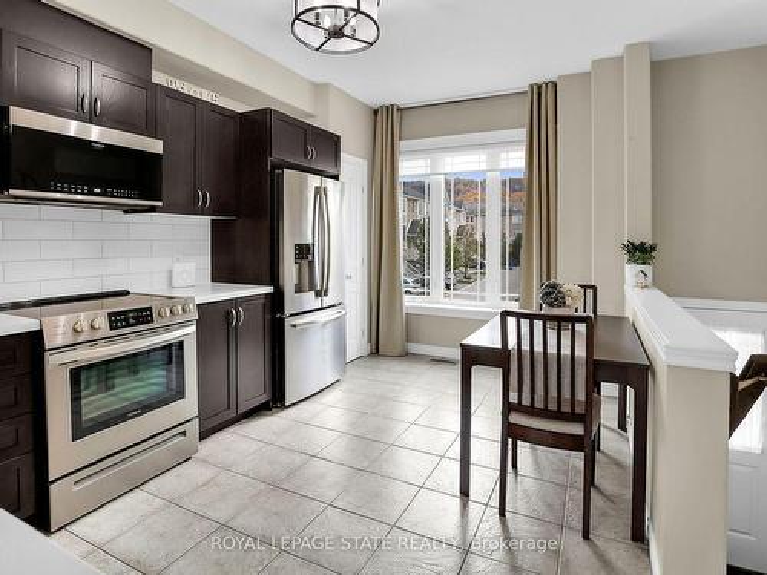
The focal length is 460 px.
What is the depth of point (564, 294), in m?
2.822
